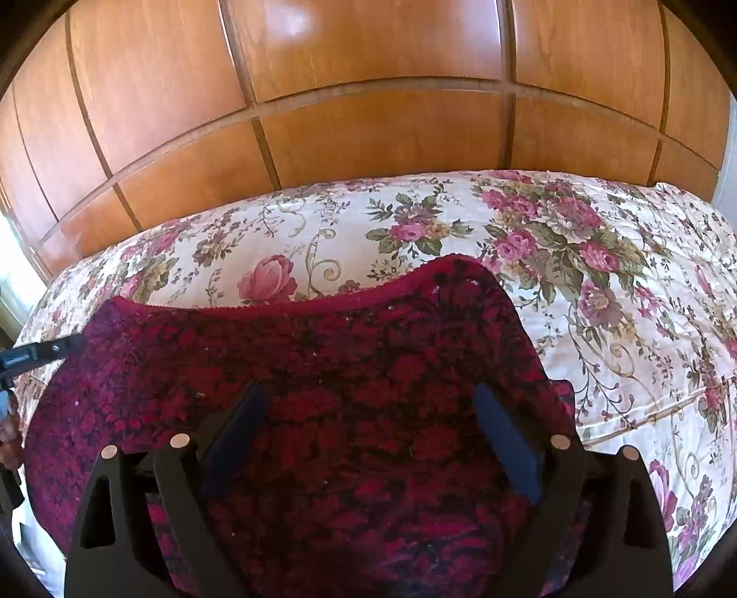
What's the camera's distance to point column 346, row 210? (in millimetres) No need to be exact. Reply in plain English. The distance between the camera and point column 346, row 210 comes out to 315 millimeters.
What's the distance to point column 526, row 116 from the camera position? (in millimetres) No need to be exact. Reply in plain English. Relative to the camera, point column 526, row 116 sits at a depth of 322 millimeters.
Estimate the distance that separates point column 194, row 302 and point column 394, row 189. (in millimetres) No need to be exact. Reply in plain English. The distance separating point column 194, row 302 and point column 394, row 189 is roughly 267 millimeters.
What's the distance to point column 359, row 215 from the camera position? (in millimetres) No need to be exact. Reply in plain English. The distance between the camera and point column 359, row 215 comes out to 305 millimeters.
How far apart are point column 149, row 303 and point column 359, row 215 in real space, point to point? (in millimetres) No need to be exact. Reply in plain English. The estimated distance from point column 359, row 215 to point column 149, row 303 is 290 millimeters.
